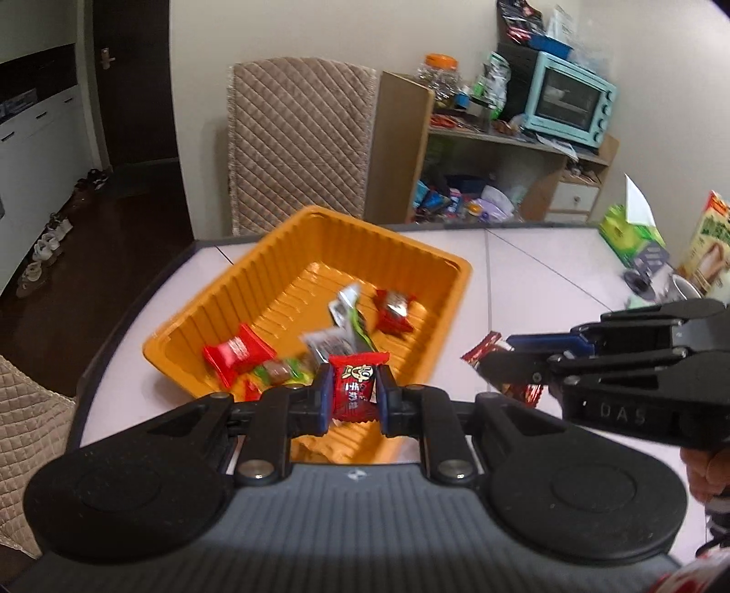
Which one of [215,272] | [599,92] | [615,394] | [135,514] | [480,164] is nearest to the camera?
[135,514]

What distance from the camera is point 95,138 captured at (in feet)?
6.439

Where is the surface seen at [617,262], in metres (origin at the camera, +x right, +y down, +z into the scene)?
(0.537, -0.053, 0.545)

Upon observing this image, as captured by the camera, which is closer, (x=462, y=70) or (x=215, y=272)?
(x=215, y=272)

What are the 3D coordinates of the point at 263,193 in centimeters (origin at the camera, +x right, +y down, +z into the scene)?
(-28.8, -29.5, 101.0)

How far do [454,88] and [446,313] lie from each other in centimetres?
95.5

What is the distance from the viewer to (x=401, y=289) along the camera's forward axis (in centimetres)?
40.3

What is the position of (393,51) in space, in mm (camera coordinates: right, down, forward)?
(132, -830, 978)

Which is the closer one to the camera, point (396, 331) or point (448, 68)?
point (396, 331)

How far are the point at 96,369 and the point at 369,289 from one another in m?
0.334

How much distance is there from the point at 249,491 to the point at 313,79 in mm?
1011

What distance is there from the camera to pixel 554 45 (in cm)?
75.2

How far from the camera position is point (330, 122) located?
91.8 centimetres

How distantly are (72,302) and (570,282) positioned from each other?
74.13 inches

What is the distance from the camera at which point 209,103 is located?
973mm

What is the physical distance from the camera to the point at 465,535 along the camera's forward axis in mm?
42

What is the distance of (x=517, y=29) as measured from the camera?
857 millimetres

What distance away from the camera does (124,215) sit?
70.27 inches

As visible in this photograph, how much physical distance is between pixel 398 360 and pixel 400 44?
1126mm

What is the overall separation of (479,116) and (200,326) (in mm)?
1001

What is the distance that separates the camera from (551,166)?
1.046 meters

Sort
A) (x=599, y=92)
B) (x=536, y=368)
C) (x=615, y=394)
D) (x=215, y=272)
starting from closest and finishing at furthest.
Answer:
(x=615, y=394) < (x=536, y=368) < (x=215, y=272) < (x=599, y=92)
